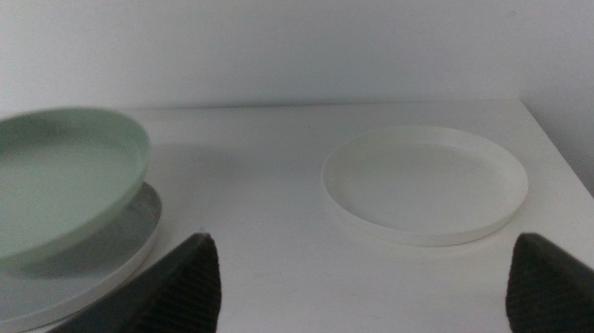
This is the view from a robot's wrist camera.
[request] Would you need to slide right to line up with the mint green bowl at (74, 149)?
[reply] nope
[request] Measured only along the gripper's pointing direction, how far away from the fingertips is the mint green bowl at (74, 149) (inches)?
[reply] about 11.9 in
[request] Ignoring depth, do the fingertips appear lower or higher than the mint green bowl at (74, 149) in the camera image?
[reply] lower
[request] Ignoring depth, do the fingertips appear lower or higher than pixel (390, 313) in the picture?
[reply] higher
